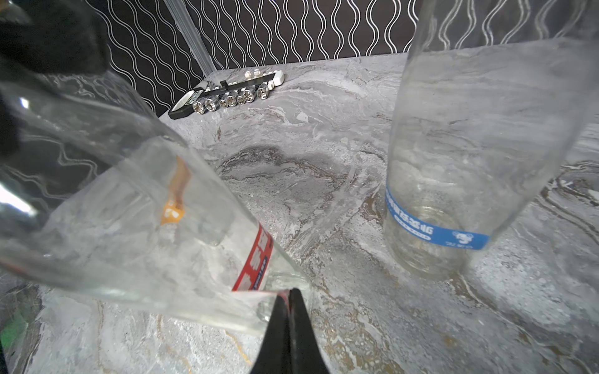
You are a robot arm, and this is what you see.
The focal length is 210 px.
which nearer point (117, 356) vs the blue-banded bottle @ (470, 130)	The blue-banded bottle @ (470, 130)
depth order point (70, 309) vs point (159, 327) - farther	Point (70, 309)
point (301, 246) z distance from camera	240 millimetres
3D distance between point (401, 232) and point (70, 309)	412 millimetres
